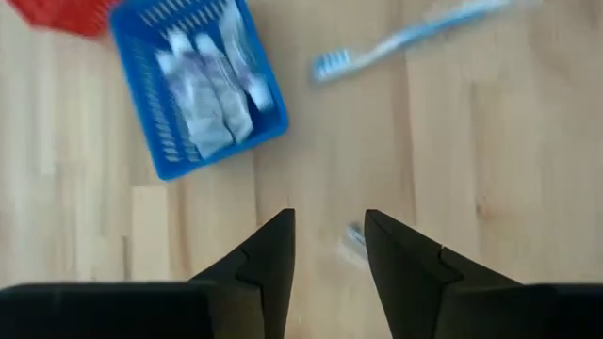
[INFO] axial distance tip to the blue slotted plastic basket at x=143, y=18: 19.6 centimetres.
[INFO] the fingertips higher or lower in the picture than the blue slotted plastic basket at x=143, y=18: Lower.
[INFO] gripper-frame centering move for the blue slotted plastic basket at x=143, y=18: 15.0 centimetres to the left / 9.2 centimetres up.
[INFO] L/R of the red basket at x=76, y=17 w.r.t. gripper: Left.
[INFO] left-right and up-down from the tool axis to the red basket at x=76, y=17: 22.6 centimetres to the left / 9.6 centimetres up.
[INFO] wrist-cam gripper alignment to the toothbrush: 2.0 centimetres to the right / 5.5 centimetres up.
